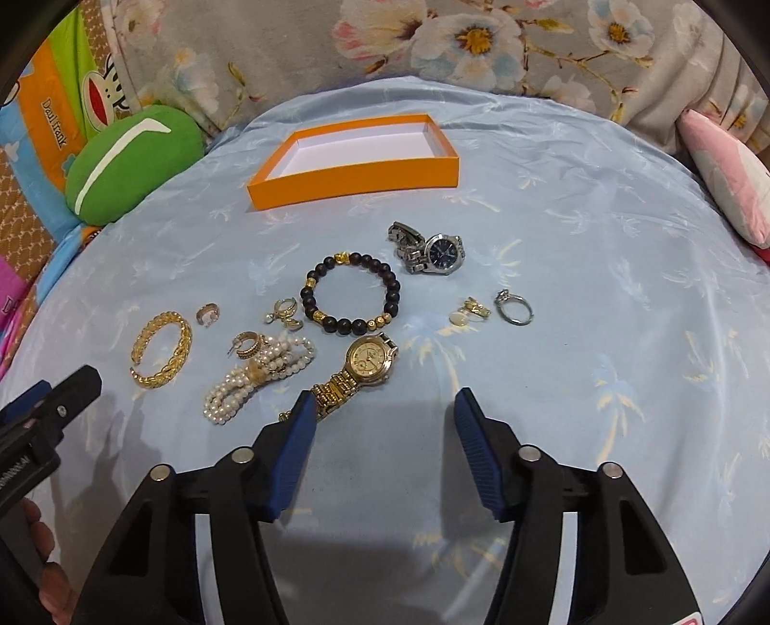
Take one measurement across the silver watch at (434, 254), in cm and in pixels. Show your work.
True size: about 4.4 cm
Edge pixels: (396, 246), (462, 261)
Apparent size = sqrt((462 - 396)^2 + (261 - 246)^2) = 68 px
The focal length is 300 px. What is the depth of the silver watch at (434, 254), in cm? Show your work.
Depth = focal length * true size / apparent size = 300 * 4.4 / 68 = 19.4 cm
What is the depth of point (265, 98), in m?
0.456
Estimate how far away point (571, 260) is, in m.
0.179
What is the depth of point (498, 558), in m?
0.081
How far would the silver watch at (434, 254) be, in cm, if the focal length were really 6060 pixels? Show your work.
Depth = focal length * true size / apparent size = 6060 * 4.4 / 68 = 392.1 cm
